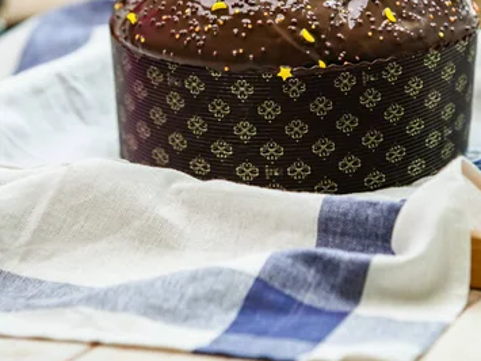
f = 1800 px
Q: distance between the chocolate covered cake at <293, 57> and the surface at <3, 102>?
7.8 inches

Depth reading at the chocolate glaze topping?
33.8 inches

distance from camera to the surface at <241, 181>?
34.2 inches

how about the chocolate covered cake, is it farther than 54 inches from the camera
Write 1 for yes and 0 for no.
0

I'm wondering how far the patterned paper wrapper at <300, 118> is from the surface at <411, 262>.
3.8 inches

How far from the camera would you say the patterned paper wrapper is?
33.4 inches

